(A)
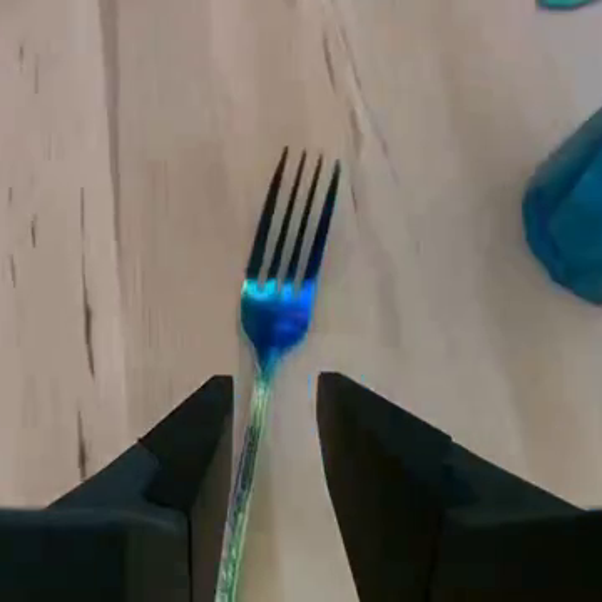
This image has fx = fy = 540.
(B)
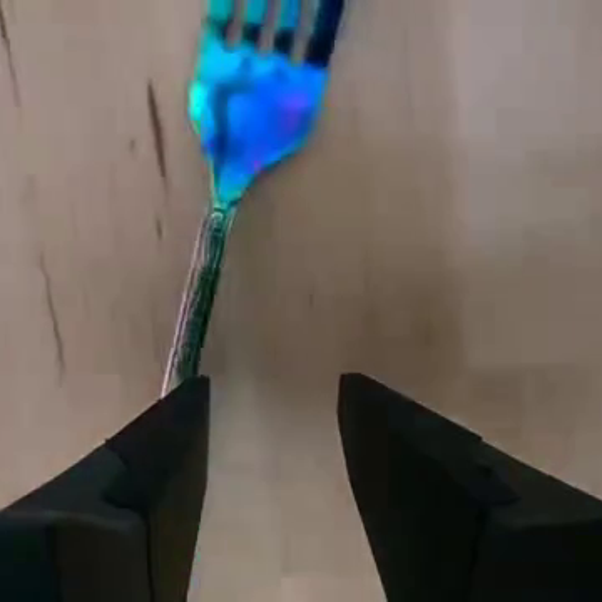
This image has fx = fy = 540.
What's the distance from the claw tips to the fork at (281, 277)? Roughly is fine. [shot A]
8 cm.
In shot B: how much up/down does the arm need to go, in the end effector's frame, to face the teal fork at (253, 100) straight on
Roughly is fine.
6 cm up.
